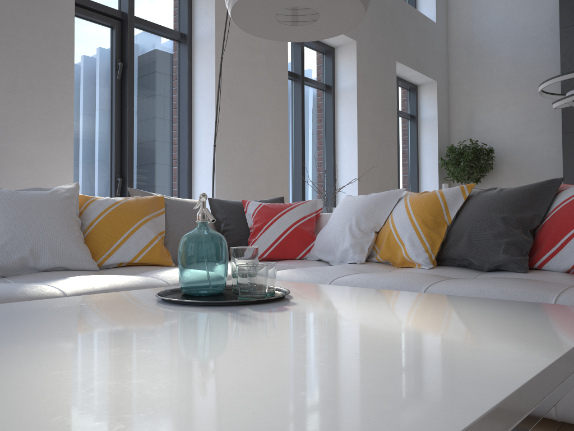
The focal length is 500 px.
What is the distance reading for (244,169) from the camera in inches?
188

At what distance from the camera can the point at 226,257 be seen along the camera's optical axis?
128 centimetres

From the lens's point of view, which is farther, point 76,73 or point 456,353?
point 76,73

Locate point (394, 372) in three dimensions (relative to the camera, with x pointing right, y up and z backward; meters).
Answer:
(0.12, -0.18, -0.57)

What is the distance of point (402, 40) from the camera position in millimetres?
7159

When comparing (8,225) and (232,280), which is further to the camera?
(8,225)

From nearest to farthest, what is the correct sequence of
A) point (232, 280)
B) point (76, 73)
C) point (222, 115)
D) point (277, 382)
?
point (277, 382) < point (232, 280) < point (76, 73) < point (222, 115)

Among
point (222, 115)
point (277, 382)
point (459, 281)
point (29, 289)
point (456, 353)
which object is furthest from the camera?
point (222, 115)

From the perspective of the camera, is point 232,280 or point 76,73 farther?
point 76,73

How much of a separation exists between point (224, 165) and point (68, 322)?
3.75 metres

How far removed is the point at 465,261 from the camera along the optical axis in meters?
2.24

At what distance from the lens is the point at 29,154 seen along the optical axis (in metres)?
3.31

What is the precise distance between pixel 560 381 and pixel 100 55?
14.2 feet

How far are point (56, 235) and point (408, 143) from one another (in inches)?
268

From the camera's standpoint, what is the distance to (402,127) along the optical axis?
8.05m

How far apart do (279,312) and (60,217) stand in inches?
64.8

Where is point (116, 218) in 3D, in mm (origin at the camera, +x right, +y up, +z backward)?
(-854, -13, -2486)

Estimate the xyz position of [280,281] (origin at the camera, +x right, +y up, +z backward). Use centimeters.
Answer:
(-2, -21, -162)

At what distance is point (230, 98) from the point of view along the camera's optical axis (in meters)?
4.66

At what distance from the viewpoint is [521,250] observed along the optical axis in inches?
81.3

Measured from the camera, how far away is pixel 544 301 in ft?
4.84

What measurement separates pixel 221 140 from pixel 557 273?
10.6 feet

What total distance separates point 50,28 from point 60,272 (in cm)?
210
